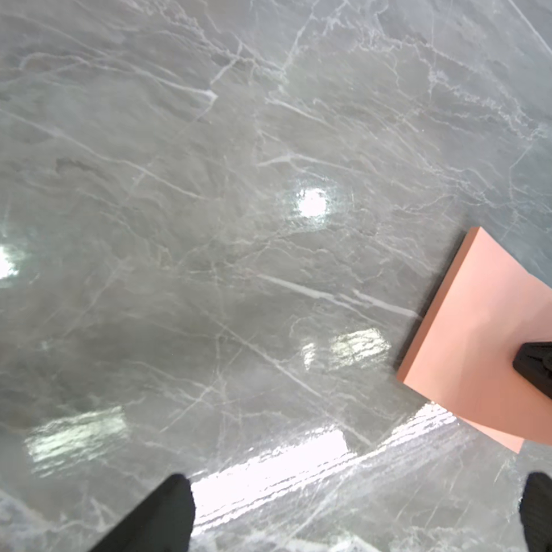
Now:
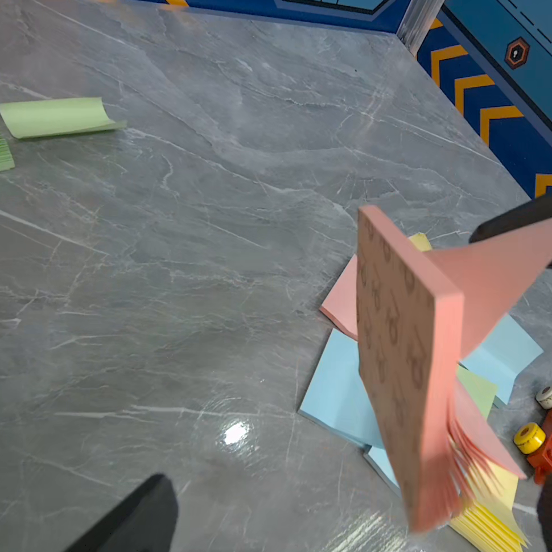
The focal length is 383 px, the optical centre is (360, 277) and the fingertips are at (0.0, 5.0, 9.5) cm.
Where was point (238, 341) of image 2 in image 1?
[495, 227]
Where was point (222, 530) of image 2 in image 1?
[430, 480]
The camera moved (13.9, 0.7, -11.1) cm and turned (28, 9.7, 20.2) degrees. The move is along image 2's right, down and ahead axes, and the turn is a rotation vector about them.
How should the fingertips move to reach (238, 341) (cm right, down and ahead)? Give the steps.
Same point in image 1: (495, 227)
Lens distortion: small
Corrected for the turn = (495, 227) rotated by (-28, -9.7, -20.2) degrees = (437, 382)
Shift in x = 437 - 238 = 199 px
Pixels from centre = 437 - 360 = 77 px
Depth = (focal length · move right - pixels from centre · move ahead) / shift = (383 · 13.9 - 77 · (-11.1)) / 199 = (5323.7 - (-854.7)) / 199 = 6178.4 / 199 = 31.0 cm
Right of the camera ≈ -9.9 cm
Down from the camera ≈ 4.8 cm
Offset = (right, down, depth) - fingertips = (-9.9, 4.8, 31.0) - (0.0, 5.0, 9.5) = (-9.9, -0.2, 21.5) cm
Between the fingers? no
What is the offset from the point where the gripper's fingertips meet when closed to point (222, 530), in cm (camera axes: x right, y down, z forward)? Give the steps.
Same point in image 1: (430, 480)
Lens distortion: small
Corrected for the turn = (430, 480) rotated by (-28, -9.7, -20.2) degrees = (522, 762)
Shift in x = 522 - 222 = 300 px
Pixels from centre = 522 - 360 = 162 px
Depth = (focal length · move right - pixels from centre · move ahead) / shift = (383 · 13.9 - 162 · (-11.1)) / 300 = (5323.7 - (-1798.2)) / 300 = 7121.9 / 300 = 23.7 cm
Right of the camera ≈ -8.5 cm
Down from the camera ≈ 14.7 cm
Offset = (right, down, depth) - fingertips = (-8.5, 14.7, 23.7) - (0.0, 5.0, 9.5) = (-8.5, 9.7, 14.2) cm
Between the fingers? no
